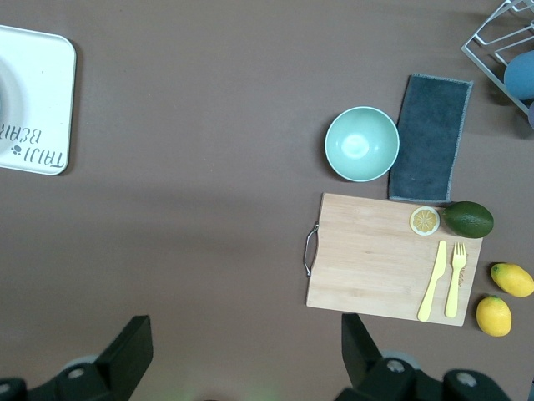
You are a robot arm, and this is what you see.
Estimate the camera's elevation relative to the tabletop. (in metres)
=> 0.635m
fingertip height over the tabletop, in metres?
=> 0.481m
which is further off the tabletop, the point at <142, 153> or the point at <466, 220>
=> The point at <466, 220>
